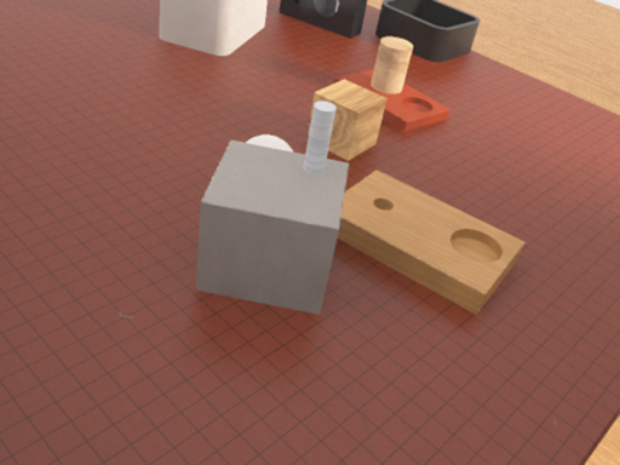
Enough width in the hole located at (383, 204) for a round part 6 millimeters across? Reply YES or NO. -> YES
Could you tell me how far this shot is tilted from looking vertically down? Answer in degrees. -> 53 deg
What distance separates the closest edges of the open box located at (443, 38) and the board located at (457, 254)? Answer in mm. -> 272 millimeters
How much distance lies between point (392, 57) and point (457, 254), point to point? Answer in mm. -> 230 millimeters
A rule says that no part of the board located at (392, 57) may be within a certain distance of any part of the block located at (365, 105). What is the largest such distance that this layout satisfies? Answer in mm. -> 38 millimeters
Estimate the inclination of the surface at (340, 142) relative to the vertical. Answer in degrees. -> 0 deg
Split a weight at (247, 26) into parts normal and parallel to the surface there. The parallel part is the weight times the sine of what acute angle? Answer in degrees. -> 90 deg
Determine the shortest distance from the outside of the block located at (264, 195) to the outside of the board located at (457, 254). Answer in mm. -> 7 millimeters
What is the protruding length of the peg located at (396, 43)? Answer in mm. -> 40 millimeters
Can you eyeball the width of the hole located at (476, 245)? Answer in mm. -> 32 millimeters
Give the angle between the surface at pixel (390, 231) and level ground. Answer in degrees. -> 0 deg
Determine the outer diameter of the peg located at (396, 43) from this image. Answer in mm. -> 28 millimeters
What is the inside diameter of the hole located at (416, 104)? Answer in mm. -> 28 millimeters
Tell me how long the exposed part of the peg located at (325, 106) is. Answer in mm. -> 37 millimeters
